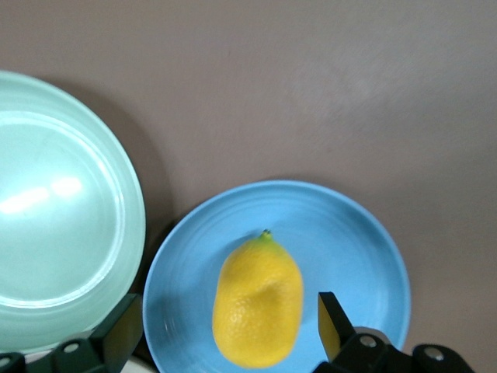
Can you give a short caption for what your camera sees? A yellow lemon sits on a blue plate beside a mint green plate, with gripper fingers at the bottom edge.
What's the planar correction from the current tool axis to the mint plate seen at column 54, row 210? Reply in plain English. The sideways and vertical offset from the gripper's axis to the mint plate seen at column 54, row 210 is 130 millimetres left and 37 millimetres up.
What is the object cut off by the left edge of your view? It is a shiny mint green plate.
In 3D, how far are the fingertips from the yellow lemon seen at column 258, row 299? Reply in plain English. Right now, the yellow lemon seen at column 258, row 299 is 26 millimetres from the gripper tips.
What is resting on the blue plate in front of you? A yellow lemon is resting on the blue plate.
